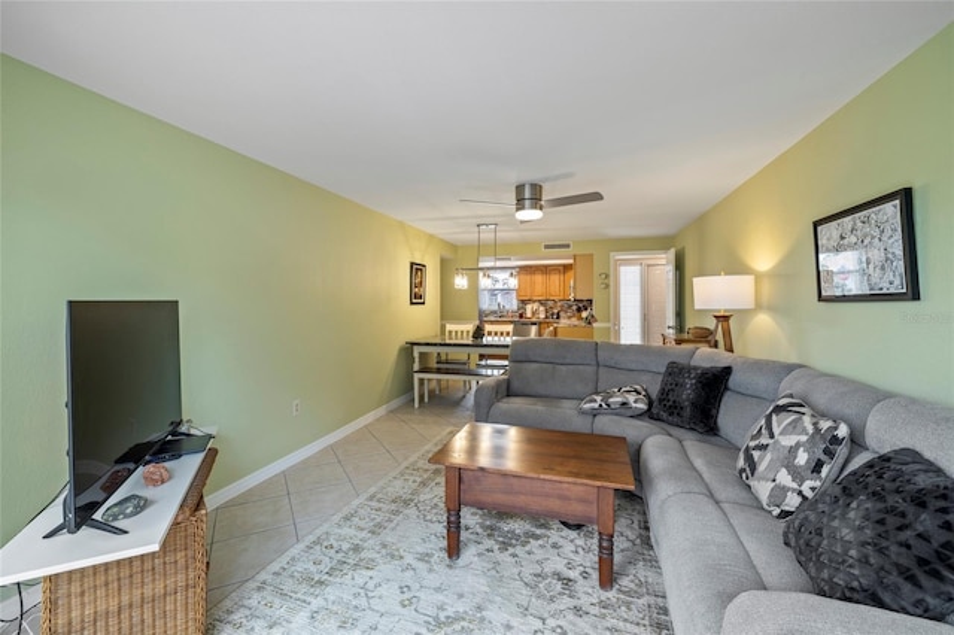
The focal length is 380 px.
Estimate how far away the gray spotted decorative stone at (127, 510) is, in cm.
140.6
